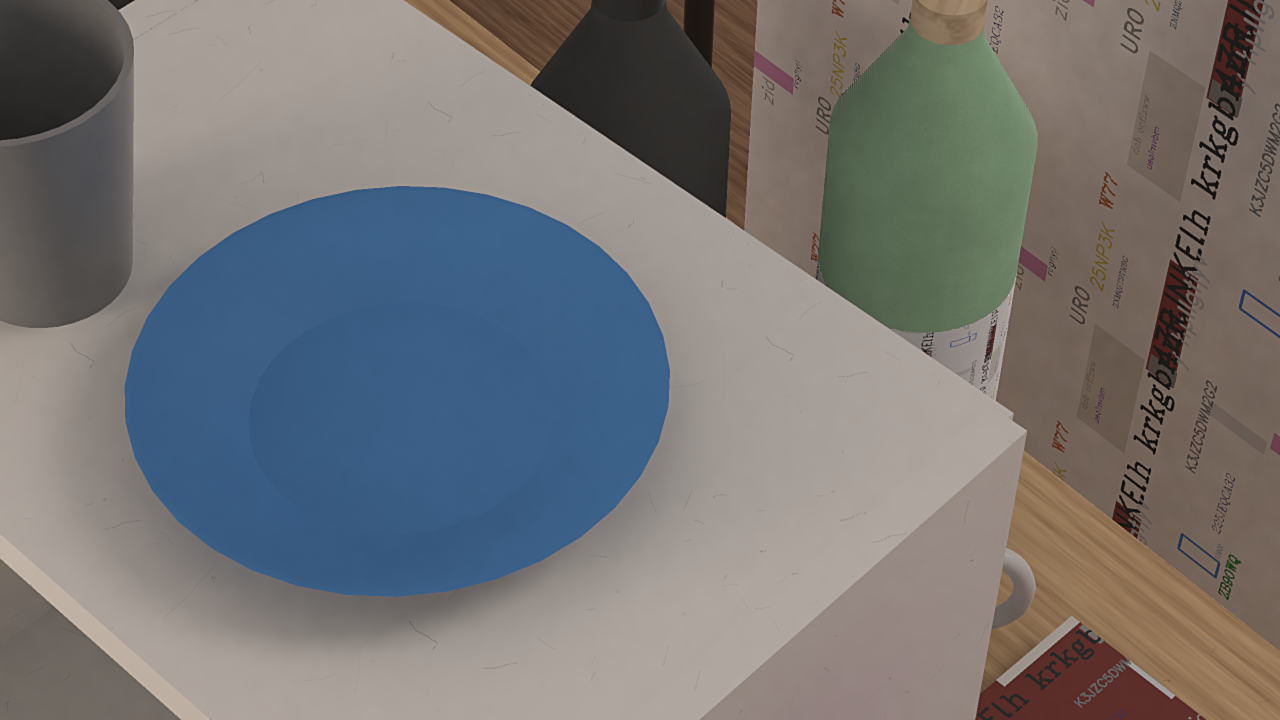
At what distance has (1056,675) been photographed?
1.26 meters

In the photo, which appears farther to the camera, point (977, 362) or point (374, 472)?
point (977, 362)

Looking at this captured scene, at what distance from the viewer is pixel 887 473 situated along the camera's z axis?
3.182 feet

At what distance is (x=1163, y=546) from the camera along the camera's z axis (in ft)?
6.02

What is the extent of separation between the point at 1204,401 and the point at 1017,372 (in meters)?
0.17

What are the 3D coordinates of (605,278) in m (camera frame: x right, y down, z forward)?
(-0.012, -0.029, 1.001)

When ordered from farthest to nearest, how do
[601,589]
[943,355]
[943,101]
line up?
[943,355], [943,101], [601,589]

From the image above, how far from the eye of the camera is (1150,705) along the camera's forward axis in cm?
125.1

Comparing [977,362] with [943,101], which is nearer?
[943,101]

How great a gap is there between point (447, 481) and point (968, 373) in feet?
1.17

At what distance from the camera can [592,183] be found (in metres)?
1.06

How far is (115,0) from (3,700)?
49.9cm

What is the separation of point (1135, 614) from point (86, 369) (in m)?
0.54

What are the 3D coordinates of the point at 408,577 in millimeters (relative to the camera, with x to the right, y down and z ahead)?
(-75, 71, 914)

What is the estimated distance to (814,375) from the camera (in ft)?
3.28

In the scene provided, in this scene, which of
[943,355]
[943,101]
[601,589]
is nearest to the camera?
[601,589]

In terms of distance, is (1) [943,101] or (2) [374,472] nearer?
(2) [374,472]

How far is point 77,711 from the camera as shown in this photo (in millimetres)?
1244

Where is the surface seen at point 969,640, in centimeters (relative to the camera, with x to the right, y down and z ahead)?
(12.4, 10.6, 105.8)

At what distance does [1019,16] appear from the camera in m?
1.67

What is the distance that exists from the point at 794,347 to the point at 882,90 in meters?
0.19

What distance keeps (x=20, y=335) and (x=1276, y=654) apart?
23.90 inches

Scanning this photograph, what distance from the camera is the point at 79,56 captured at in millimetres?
995
